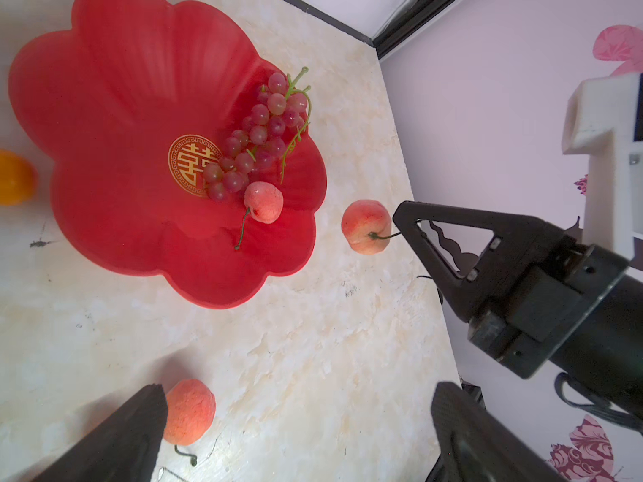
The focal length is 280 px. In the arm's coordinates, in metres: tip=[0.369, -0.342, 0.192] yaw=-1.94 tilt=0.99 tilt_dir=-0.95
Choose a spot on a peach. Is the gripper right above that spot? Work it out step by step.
Peach: at (367, 219)
Spot straight below the gripper: (149, 365)
Gap right in the image ~ 0.110 m
Gap up in the image ~ 0.101 m
Image right, in the arm's axes = (cos(yaw), sin(yaw)) = (cos(-1.94), sin(-1.94)) = (-0.361, -0.933)
Image up, in the arm's axes = (-sin(yaw), cos(yaw)) = (0.933, -0.361)
Move = gap right * image right + gap up * image up = 0.110 * (-0.361, -0.933) + 0.101 * (0.933, -0.361) = (0.055, -0.139) m
Target = tip + move = (0.369, -0.342) + (0.055, -0.139) = (0.424, -0.481) m
Distance to move = sqrt(0.055**2 + (-0.139)**2) = 0.149 m
Lined up (within 0.02 m)? 0.149 >= 0.02, so no
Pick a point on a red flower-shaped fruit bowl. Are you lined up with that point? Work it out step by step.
Red flower-shaped fruit bowl: at (128, 89)
Spot straight below the gripper: (149, 365)
Gap right in the image ~ -0.051 m
Gap up in the image ~ 0.204 m
Image right, in the arm's axes = (cos(yaw), sin(yaw)) = (cos(-1.94), sin(-1.94)) = (-0.361, -0.933)
Image up, in the arm's axes = (-sin(yaw), cos(yaw)) = (0.933, -0.361)
Move = gap right * image right + gap up * image up = -0.051 * (-0.361, -0.933) + 0.204 * (0.933, -0.361) = (0.209, -0.026) m
Target = tip + move = (0.369, -0.342) + (0.209, -0.026) = (0.578, -0.368) m
Distance to move = sqrt(0.209**2 + (-0.026)**2) = 0.211 m
Lined up (within 0.02 m)? 0.211 >= 0.02, so no
